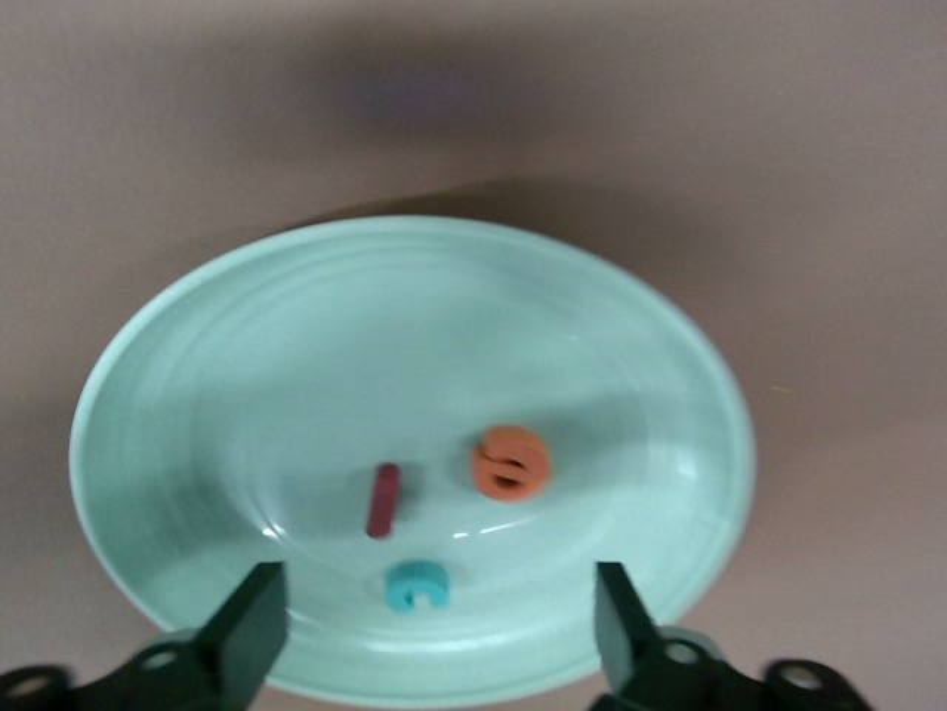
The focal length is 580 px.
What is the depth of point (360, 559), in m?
0.209
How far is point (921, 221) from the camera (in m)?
0.161
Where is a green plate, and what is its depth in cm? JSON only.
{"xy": [336, 348], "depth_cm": 16.3}
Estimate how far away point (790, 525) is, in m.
0.223
